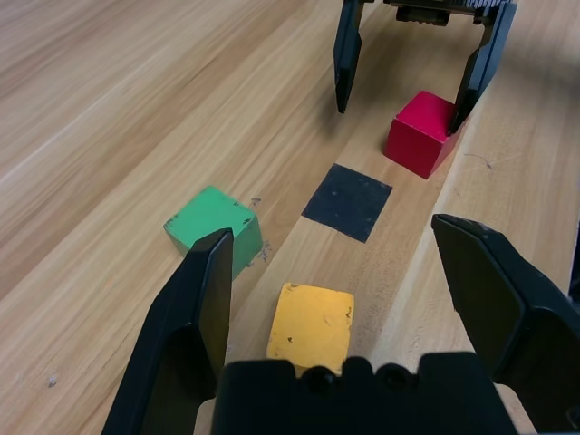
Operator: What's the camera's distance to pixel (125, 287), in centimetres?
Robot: 23.4 centimetres.
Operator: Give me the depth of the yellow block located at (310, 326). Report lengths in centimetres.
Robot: 17.8 centimetres.
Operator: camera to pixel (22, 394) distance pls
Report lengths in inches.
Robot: 7.9 inches.
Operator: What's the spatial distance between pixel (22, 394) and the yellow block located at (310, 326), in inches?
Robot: 6.7 inches.
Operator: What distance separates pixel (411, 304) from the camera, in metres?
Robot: 0.224 metres.
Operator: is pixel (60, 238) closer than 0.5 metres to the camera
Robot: Yes.
